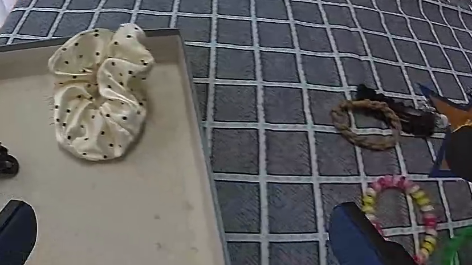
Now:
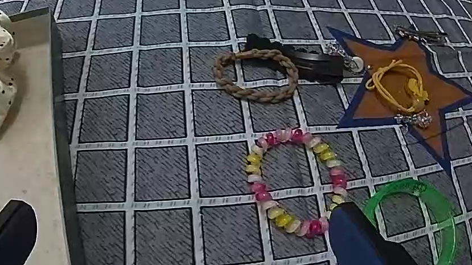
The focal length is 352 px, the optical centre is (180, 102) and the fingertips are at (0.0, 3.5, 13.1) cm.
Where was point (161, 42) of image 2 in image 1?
[281, 80]
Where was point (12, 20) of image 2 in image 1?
[146, 36]
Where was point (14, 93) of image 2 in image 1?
[145, 114]
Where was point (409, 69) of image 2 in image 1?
out of view
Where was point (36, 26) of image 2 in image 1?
[161, 45]
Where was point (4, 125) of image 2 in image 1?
[131, 146]
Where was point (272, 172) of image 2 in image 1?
[380, 212]
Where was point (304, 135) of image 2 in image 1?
[406, 182]
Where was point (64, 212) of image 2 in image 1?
[224, 244]
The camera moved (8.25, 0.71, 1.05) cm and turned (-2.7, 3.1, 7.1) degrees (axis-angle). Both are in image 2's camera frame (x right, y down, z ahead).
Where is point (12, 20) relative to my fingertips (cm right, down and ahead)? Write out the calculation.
Same point in image 1: (146, 36)
Lens distortion: too large to triangulate
Estimated depth: about 26.1 cm
Right of the camera: about -13.8 cm
Down from the camera: about -6.8 cm
From the fingertips = (right, down, depth) - fingertips = (-13.8, -6.8, 26.1) - (0.0, 3.5, 13.1) = (-13.8, -10.3, 13.0) cm
Between the fingers? no
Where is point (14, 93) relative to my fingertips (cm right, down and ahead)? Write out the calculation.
Same point in image 1: (145, 114)
Lens distortion: too large to triangulate
Estimated depth: about 23.6 cm
Right of the camera: about -12.1 cm
Down from the camera: about -0.7 cm
From the fingertips = (right, down, depth) - fingertips = (-12.1, -0.7, 23.6) - (0.0, 3.5, 13.1) = (-12.1, -4.2, 10.5) cm
Between the fingers? no
